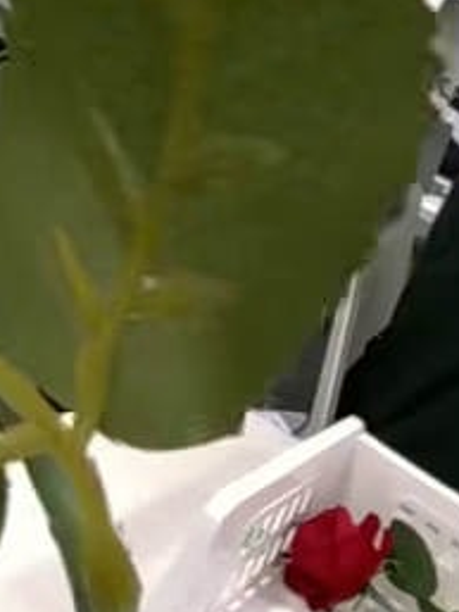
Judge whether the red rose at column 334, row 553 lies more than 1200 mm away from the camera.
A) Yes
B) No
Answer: B) No
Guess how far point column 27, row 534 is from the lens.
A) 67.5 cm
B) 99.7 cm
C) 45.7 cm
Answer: A) 67.5 cm
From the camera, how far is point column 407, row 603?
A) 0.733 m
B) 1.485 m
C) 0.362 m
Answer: A) 0.733 m
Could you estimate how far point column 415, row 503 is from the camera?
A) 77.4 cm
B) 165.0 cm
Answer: A) 77.4 cm
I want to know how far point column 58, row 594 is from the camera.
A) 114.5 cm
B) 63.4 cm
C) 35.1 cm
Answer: B) 63.4 cm
